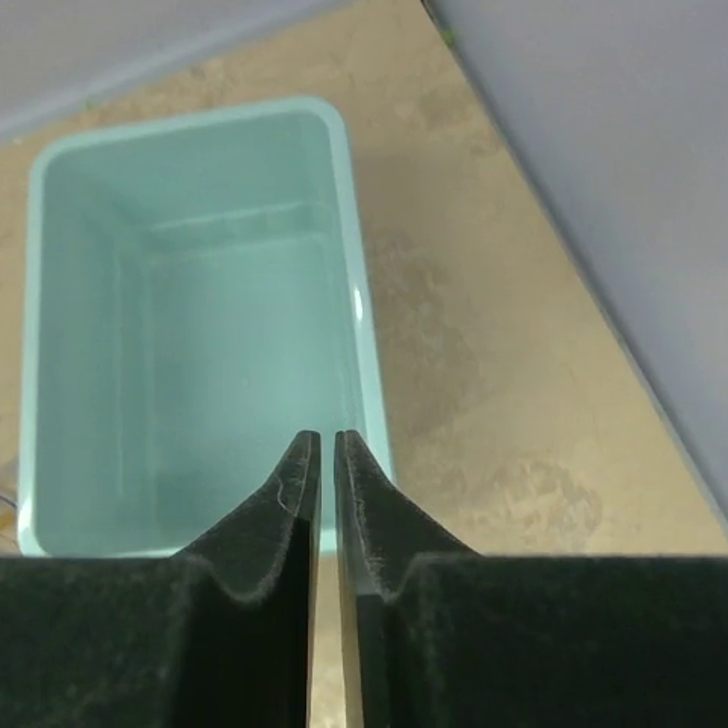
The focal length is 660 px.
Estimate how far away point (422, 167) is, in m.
0.574
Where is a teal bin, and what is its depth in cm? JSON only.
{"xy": [199, 348], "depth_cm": 54.3}
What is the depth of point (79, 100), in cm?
63.3
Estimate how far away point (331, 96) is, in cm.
60.5
